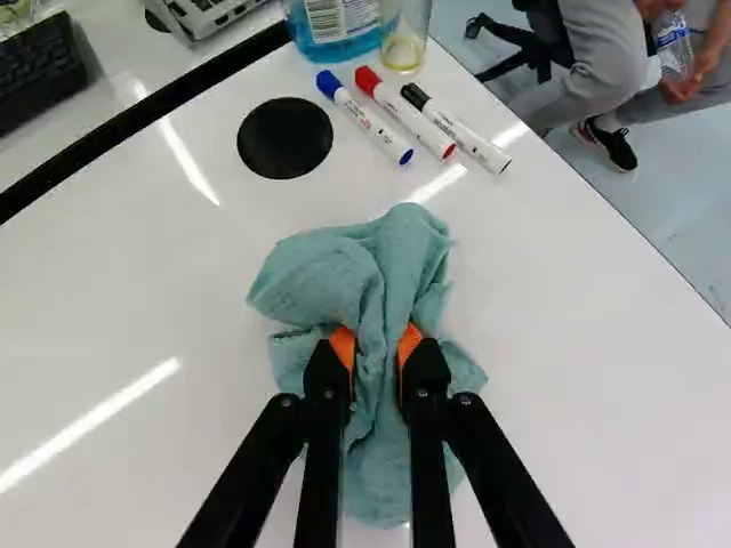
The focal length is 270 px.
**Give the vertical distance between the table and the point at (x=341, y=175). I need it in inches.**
Measured up from the table, the point at (x=341, y=175) is at 0 in.

